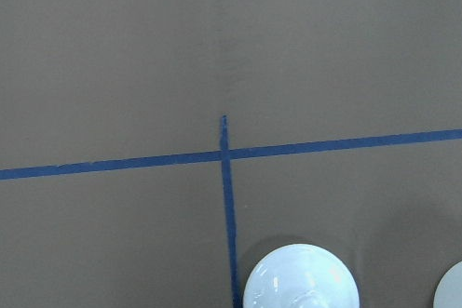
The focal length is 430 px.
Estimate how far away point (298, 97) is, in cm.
43.7
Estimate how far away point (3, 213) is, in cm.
42.1
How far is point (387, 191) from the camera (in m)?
0.425
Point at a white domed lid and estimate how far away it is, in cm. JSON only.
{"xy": [301, 291], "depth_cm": 38.2}
